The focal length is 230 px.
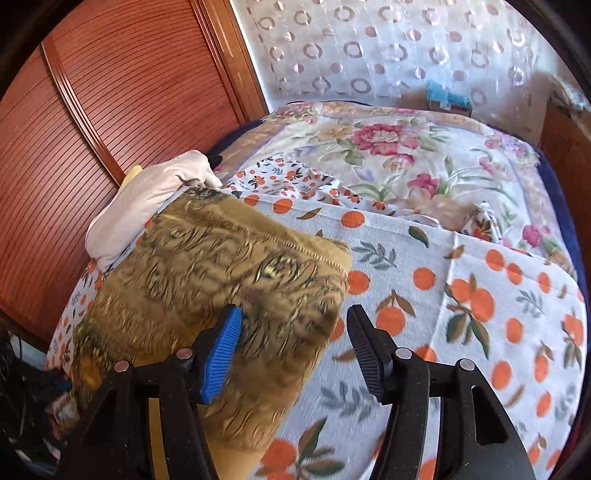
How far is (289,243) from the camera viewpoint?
0.451 feet

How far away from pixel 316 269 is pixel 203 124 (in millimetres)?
952

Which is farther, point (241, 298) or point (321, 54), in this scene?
point (321, 54)

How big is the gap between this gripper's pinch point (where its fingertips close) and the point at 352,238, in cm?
7.7

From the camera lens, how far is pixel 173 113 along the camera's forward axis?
2.184ft

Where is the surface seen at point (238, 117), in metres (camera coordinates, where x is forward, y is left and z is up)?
(0.963, 0.278, 0.641)

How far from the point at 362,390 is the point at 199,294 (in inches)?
4.30

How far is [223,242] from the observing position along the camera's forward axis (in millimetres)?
138

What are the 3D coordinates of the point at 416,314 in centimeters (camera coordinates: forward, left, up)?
(12.8, -7.7, -4.1)

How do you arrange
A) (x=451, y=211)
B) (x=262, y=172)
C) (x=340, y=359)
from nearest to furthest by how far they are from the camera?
1. (x=340, y=359)
2. (x=451, y=211)
3. (x=262, y=172)

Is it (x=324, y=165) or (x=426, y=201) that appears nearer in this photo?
(x=426, y=201)

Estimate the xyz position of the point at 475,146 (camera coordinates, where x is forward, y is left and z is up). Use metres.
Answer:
(0.595, -0.674, 0.387)

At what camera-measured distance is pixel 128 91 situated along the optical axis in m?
0.470

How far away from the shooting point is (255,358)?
10.1 centimetres

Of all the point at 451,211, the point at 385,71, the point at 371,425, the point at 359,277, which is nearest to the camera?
the point at 371,425

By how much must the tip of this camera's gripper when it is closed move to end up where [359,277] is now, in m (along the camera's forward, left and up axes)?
(0.025, -0.043, 0.018)

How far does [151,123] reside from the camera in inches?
23.69

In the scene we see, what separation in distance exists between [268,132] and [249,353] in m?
0.895

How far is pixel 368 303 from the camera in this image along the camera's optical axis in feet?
0.465

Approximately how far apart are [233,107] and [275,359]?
3.689 feet

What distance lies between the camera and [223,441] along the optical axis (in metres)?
0.075

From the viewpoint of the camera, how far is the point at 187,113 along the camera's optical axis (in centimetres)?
72.2

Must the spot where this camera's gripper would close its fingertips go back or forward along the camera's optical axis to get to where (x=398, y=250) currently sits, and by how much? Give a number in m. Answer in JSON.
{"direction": "forward", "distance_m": 0.028}

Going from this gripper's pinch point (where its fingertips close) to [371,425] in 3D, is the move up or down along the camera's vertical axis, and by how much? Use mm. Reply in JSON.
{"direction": "down", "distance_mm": 63}

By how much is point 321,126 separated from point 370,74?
0.921m

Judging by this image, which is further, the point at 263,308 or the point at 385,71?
the point at 385,71

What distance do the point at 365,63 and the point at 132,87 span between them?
4.822 feet
